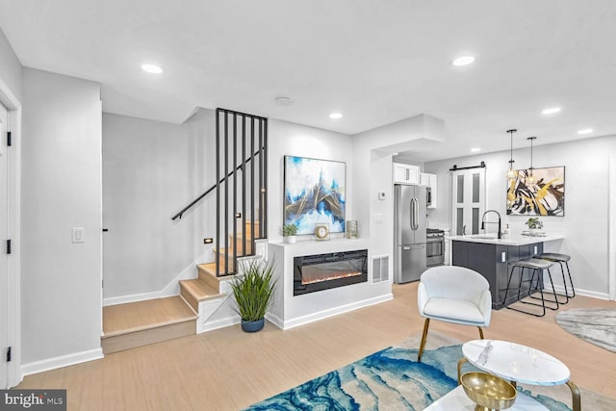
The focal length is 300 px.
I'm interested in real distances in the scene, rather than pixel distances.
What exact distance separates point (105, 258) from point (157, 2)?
309 centimetres

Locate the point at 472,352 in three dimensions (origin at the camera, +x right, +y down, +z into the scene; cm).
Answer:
(101, 90, 185)

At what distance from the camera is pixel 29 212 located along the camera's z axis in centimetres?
240

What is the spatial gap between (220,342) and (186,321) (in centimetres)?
45

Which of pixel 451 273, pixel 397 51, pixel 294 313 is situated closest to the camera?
pixel 397 51

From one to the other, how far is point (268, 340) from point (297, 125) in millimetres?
2636

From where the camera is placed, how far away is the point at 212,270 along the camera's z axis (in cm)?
378

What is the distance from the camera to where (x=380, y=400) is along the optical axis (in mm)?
2098

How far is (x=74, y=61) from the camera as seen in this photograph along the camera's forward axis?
7.57 feet

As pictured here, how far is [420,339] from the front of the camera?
3.08m

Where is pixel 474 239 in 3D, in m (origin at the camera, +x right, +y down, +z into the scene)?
(2.47, 0.50, 4.47)

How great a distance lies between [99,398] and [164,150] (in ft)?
9.28

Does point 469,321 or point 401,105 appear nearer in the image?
point 469,321

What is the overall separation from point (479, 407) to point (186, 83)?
125 inches

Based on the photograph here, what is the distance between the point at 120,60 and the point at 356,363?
310 centimetres

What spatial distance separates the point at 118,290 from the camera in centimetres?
370

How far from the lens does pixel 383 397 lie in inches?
84.4

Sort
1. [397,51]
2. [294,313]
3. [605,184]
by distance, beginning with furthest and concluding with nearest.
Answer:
[605,184], [294,313], [397,51]

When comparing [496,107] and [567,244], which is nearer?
[496,107]

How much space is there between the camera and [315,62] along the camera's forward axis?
2307 mm

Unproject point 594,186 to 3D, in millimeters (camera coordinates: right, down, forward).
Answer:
(4408, -296, 4629)

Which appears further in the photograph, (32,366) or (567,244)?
(567,244)

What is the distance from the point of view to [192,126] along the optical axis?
13.7 ft
